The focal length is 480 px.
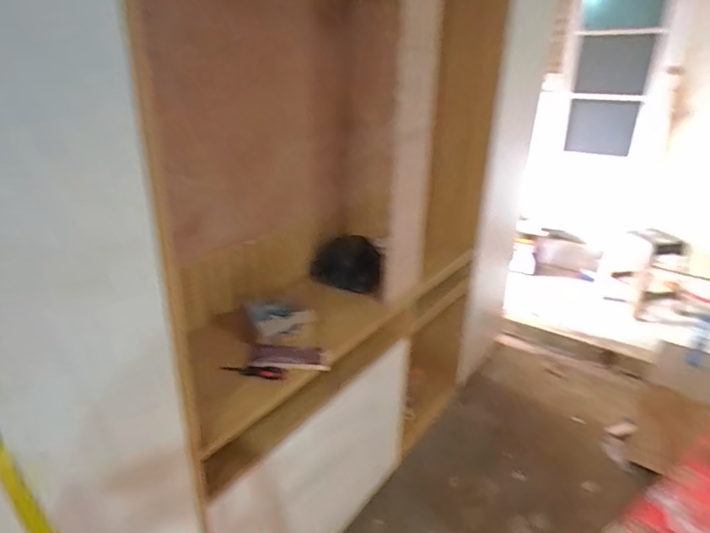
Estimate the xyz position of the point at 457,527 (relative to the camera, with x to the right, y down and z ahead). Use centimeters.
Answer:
(42.8, 109.0, 201.8)

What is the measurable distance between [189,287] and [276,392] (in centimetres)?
61.1

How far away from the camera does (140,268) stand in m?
0.69

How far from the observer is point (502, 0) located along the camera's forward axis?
61.59 inches

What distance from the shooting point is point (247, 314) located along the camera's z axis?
1595 mm

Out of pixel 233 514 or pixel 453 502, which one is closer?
pixel 233 514

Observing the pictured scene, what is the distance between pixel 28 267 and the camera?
64.3 cm

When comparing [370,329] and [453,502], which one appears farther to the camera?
[453,502]

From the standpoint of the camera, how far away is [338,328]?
165.0cm

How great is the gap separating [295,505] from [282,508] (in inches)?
2.40

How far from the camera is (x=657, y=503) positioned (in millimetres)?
287

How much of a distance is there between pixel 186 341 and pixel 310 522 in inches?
28.46

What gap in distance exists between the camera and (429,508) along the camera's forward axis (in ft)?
6.89

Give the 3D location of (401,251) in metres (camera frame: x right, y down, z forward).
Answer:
(0.174, -0.055, 1.798)

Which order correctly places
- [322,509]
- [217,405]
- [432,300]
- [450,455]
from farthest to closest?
[450,455]
[432,300]
[322,509]
[217,405]

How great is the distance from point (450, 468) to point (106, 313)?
1.95 meters

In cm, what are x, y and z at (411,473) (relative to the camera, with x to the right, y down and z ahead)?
(26.1, 96.2, 224.6)

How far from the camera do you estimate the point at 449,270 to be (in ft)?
6.78

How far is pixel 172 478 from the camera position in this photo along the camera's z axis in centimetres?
102.0

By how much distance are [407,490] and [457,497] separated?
0.22 meters

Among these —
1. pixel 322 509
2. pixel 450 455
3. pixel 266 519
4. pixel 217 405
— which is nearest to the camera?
pixel 217 405

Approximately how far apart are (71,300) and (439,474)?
195.2 cm

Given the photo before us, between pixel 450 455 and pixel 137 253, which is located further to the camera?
pixel 450 455
